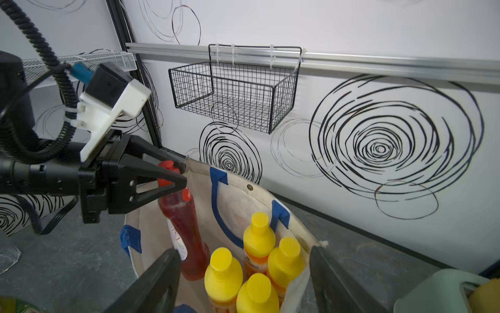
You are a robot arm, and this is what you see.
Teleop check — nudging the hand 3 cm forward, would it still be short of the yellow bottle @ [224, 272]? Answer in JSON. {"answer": true}
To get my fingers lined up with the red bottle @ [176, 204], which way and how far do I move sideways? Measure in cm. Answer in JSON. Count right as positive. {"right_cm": -9.5}
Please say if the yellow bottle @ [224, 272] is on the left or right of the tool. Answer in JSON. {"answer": "left"}
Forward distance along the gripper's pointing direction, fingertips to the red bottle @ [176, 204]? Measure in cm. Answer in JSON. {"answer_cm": 12.2}
